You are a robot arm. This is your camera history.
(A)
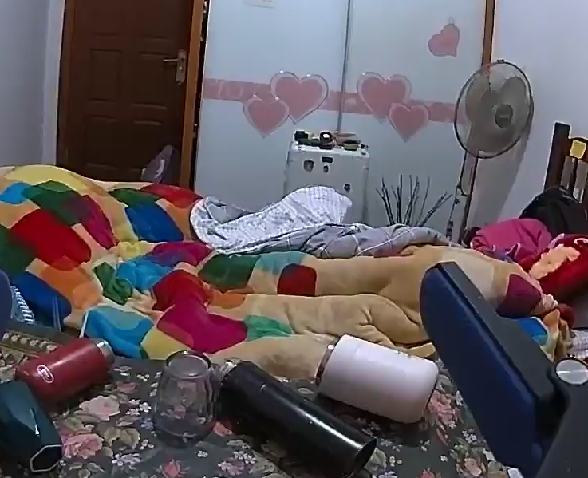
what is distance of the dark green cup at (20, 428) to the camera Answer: around 41.6 cm
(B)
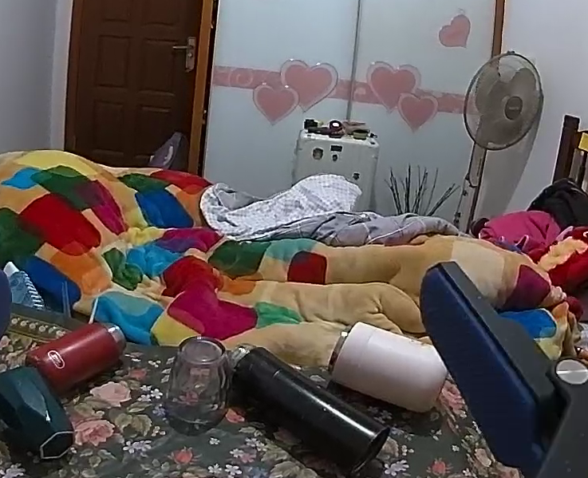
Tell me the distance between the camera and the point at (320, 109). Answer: around 239.8 cm
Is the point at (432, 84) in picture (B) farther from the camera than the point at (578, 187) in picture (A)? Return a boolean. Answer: true
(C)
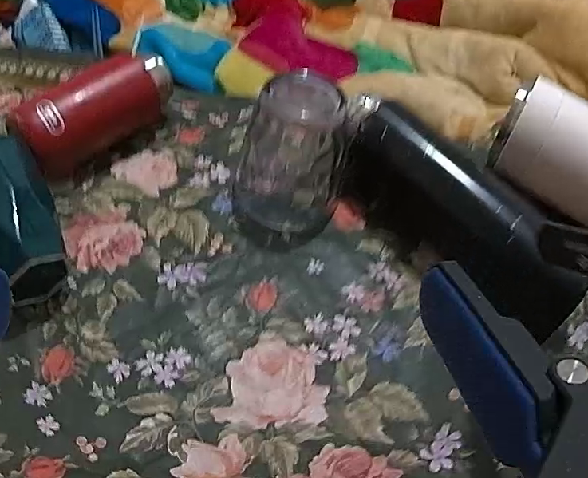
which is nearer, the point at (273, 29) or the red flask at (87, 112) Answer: the red flask at (87, 112)
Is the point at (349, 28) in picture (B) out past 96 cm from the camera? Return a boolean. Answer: true
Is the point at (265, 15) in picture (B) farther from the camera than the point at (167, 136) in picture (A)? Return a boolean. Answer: false
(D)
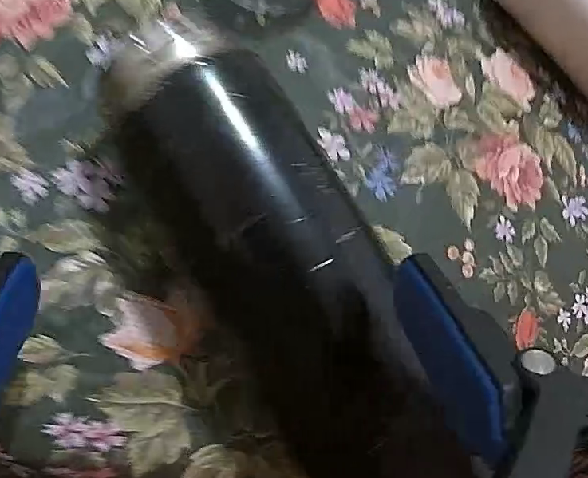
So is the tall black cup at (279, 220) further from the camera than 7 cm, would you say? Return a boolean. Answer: true
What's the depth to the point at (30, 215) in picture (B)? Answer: around 92.0 cm
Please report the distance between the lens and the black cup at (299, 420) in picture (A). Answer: around 51.1 cm
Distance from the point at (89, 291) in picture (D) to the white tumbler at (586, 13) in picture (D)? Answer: around 32.3 cm
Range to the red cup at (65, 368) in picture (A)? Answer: around 53.0 cm
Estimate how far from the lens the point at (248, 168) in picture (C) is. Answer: around 31.1 cm
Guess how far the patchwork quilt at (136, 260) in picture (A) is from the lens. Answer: around 112.9 cm
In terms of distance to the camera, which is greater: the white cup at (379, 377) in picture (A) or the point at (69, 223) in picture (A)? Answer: the point at (69, 223) in picture (A)
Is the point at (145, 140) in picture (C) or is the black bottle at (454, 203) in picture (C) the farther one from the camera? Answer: the point at (145, 140) in picture (C)
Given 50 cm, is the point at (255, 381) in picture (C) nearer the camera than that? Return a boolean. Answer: true
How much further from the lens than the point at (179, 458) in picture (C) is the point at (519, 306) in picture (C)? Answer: around 4.7 cm
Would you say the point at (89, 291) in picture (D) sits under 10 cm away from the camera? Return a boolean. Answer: false
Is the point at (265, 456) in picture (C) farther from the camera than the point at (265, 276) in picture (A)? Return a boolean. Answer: false
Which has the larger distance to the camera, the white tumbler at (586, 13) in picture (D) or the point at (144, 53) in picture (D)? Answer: the white tumbler at (586, 13) in picture (D)
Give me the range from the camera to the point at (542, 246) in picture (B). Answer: around 145.1 cm
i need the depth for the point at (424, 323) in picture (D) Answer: around 10.7 cm
